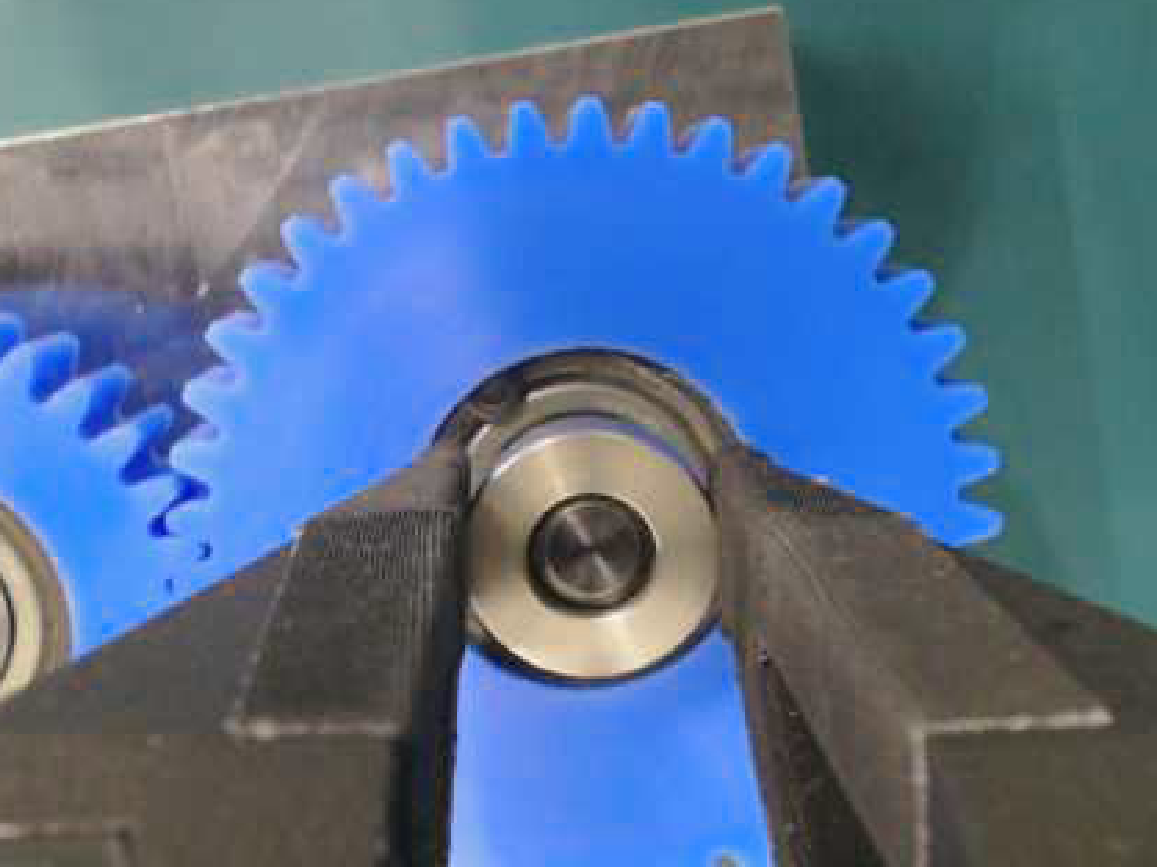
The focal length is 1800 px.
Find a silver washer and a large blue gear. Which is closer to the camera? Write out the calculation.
Silver washer: at (596, 552), depth ≈ 15.2 cm
Large blue gear: at (779, 283), depth ≈ 17.4 cm
Comparison: 15.2 < 17.4
Answer: silver washer
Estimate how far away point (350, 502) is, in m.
0.134
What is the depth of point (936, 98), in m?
0.235
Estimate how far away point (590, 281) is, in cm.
17.4
